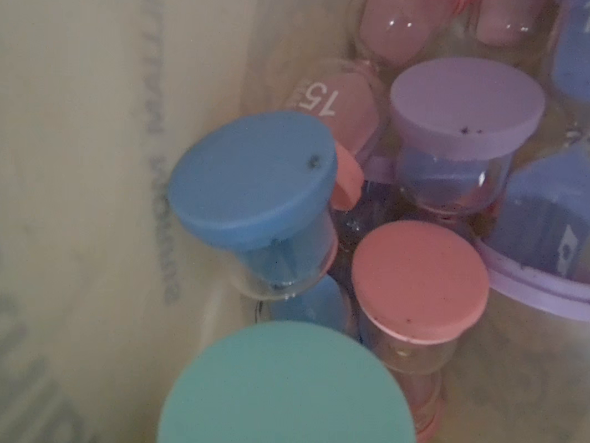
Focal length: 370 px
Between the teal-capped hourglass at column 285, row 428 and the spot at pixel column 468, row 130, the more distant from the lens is the spot at pixel column 468, row 130.
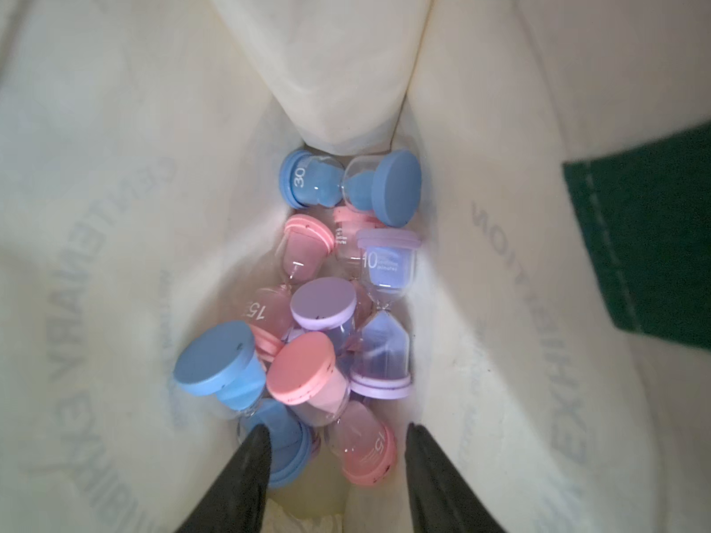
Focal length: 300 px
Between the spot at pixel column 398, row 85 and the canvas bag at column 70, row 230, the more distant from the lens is the spot at pixel column 398, row 85.
